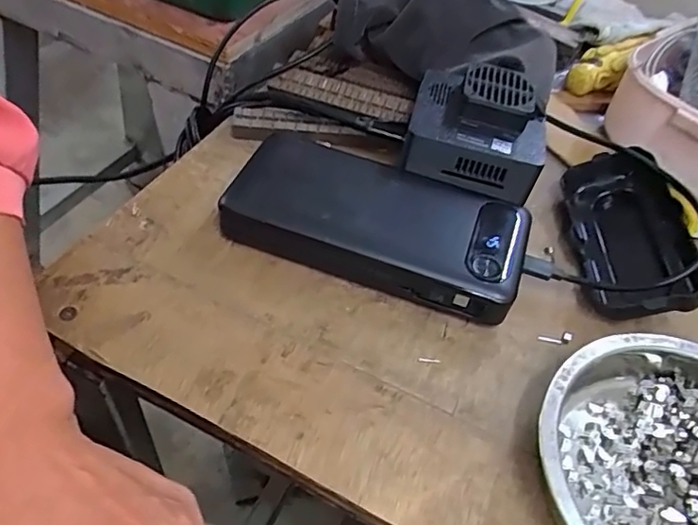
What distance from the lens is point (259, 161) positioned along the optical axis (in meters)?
0.307

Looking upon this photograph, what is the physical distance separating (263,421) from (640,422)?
16.6 centimetres

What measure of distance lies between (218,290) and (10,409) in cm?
10.8

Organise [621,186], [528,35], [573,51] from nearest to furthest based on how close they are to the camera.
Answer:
[621,186]
[528,35]
[573,51]

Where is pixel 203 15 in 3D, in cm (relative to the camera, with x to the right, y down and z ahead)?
(-13.0, -22.0, 50.9)

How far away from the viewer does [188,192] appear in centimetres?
32.0

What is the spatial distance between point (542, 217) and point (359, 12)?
0.175 meters

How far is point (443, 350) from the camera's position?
27.1 centimetres

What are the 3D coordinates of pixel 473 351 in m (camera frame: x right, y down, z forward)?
(0.059, 0.043, 0.272)

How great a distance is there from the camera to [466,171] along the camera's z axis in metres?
0.310

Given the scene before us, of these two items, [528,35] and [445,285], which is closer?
[445,285]

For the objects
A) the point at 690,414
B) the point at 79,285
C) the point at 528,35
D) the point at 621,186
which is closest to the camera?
the point at 690,414

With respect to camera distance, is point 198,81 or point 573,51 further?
point 198,81

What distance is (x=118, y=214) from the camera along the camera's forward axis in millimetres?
309

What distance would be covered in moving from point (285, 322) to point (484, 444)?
0.105 metres

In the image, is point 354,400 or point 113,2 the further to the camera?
point 113,2

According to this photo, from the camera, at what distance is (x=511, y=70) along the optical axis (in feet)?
1.062

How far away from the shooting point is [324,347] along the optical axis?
0.265 m

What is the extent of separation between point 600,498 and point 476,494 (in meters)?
0.051

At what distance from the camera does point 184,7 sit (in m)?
0.516

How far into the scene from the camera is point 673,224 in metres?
0.299

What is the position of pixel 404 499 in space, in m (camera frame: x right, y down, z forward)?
(0.022, 0.094, 0.225)

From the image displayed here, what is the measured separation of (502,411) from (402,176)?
0.133 metres
